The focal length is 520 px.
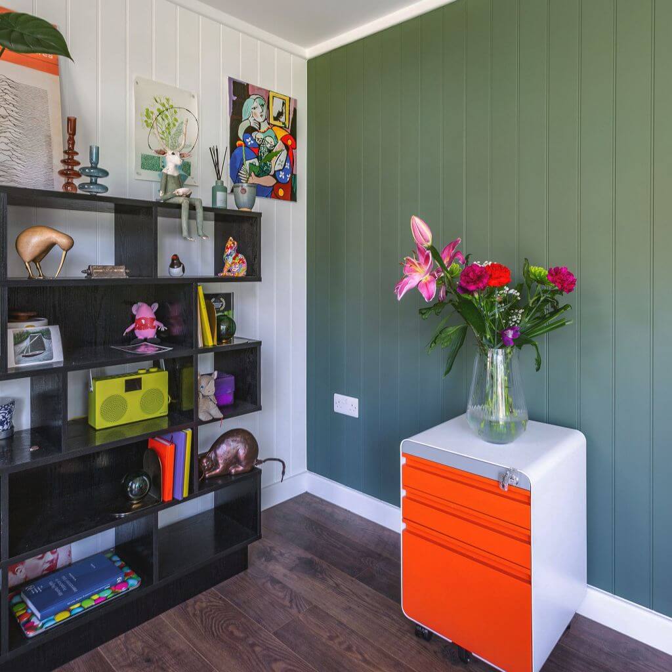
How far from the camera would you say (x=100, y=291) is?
6.51 ft

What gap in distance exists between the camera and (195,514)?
240 cm

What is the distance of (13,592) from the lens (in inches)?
70.4

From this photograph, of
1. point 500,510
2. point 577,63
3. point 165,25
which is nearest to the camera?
point 500,510

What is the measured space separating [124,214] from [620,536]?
2133 mm

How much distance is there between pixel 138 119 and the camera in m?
2.11

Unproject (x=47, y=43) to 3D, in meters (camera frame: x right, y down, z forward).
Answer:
(-0.56, -0.57, 1.02)

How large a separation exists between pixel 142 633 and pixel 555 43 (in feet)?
8.32

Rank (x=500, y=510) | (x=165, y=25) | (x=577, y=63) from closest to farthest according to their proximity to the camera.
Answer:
(x=500, y=510), (x=577, y=63), (x=165, y=25)

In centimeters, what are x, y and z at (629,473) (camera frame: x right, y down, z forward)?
(101, 47, 180)

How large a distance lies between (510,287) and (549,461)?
720 millimetres

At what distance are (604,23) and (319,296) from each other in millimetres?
1660

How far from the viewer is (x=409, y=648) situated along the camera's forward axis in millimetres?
1731

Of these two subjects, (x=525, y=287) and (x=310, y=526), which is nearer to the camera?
(x=525, y=287)

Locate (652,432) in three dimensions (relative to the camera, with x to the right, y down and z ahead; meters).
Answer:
(1.05, 0.32, 1.74)

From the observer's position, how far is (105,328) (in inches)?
79.1

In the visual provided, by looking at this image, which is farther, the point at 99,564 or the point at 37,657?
the point at 99,564

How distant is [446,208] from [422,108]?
464mm

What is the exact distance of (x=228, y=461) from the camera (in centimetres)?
213

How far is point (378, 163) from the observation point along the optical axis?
97.3 inches

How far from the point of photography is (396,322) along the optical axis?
2.44 m

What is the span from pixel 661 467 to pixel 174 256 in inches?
73.9

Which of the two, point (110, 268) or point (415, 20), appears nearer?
point (110, 268)
